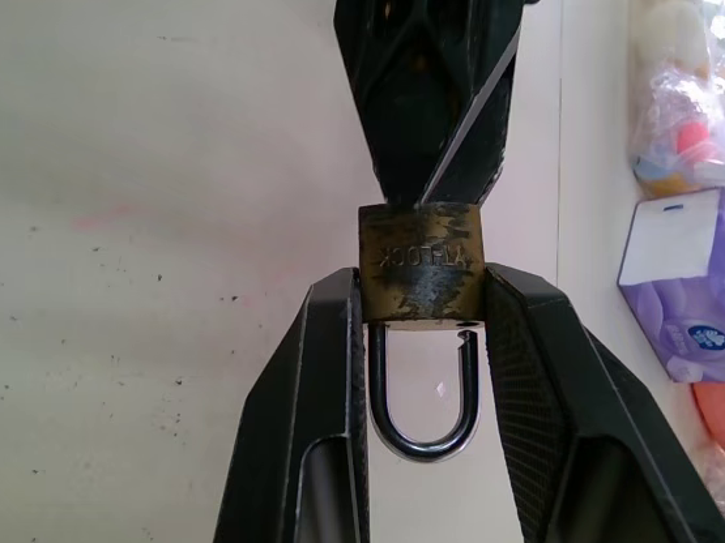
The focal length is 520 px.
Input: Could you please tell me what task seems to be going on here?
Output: A black gripper seems to be picking up or holding a padlock above a pale surface.
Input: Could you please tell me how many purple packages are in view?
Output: There is one purple package in view.
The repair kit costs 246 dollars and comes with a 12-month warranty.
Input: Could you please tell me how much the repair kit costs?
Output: The repair kit costs 246 dollars.
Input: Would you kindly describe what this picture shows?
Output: A worn brass padlock with a silver shackle is held between the black fingers of a gripper over a pale, speckled surface, with a purple package and some plastic-wrapped items at the right edge.
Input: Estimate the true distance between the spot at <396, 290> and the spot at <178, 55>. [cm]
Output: 11.0 centimeters.
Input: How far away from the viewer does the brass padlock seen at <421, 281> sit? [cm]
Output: 9.3 centimeters.
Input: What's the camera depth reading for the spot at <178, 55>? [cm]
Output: 15.3 centimeters.
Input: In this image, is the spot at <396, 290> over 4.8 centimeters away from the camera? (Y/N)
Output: Y.
